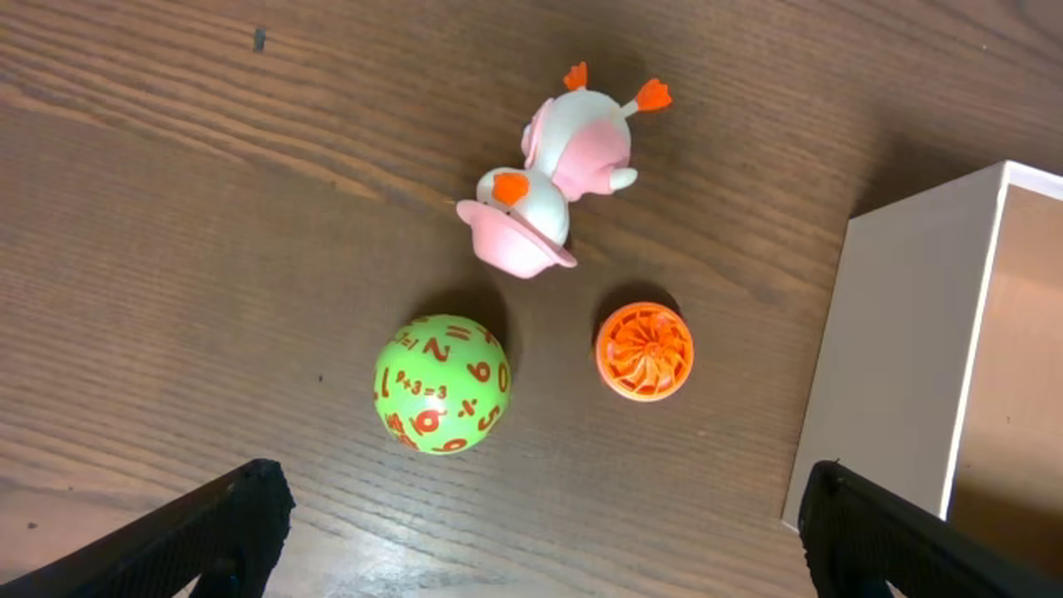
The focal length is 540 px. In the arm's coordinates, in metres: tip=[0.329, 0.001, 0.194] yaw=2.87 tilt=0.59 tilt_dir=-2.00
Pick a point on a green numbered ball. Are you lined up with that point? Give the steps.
Green numbered ball: pixel (440, 384)
Going straight down, the gripper lands at: (497, 416)
Error right in the image ≈ -0.025 m
Error up in the image ≈ 0.014 m
Image right, in the arm's axes = (cos(yaw), sin(yaw)) = (cos(2.87), sin(2.87)) = (-0.963, 0.268)
Image up, in the arm's axes = (-sin(yaw), cos(yaw)) = (-0.268, -0.963)
Move = error right × image right + error up × image up = -0.025 × (-0.963, 0.268) + 0.014 × (-0.268, -0.963) = (0.020, -0.020) m
Target = tip + move = (0.329, 0.001) + (0.020, -0.020) = (0.349, -0.019) m
Length of the move = √(0.020² + (-0.020)²) = 0.028 m
Lined up (within 0.02 m)? 0.028 ≥ 0.02, so no
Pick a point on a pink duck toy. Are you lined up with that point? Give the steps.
Pink duck toy: pixel (577, 133)
Going straight down, the gripper lands at: (497, 416)
Error right in the image ≈ 0.037 m
Error up in the image ≈ 0.137 m
Image right, in the arm's axes = (cos(yaw), sin(yaw)) = (cos(2.87), sin(2.87)) = (-0.963, 0.268)
Image up, in the arm's axes = (-sin(yaw), cos(yaw)) = (-0.268, -0.963)
Move = error right × image right + error up × image up = 0.037 × (-0.963, 0.268) + 0.137 × (-0.268, -0.963) = (-0.072, -0.122) m
Target = tip + move = (0.329, 0.001) + (-0.072, -0.122) = (0.257, -0.121) m
Length of the move = √((-0.072)² + (-0.122)²) = 0.142 m
Lined up (within 0.02 m)? 0.142 ≥ 0.02, so no
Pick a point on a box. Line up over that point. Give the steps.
Box: pixel (935, 414)
Going straight down, the gripper lands at: (497, 416)
Error right in the image ≈ 0.177 m
Error up in the image ≈ 0.004 m
Image right, in the arm's axes = (cos(yaw), sin(yaw)) = (cos(2.87), sin(2.87)) = (-0.963, 0.268)
Image up, in the arm's axes = (-sin(yaw), cos(yaw)) = (-0.268, -0.963)
Move = error right × image right + error up × image up = 0.177 × (-0.963, 0.268) + 0.004 × (-0.268, -0.963) = (-0.172, 0.044) m
Target = tip + move = (0.329, 0.001) + (-0.172, 0.044) = (0.157, 0.045) m
Length of the move = √((-0.172)² + 0.044²) = 0.178 m
Already lined up (within 0.02 m)? 0.178 ≥ 0.02, so no
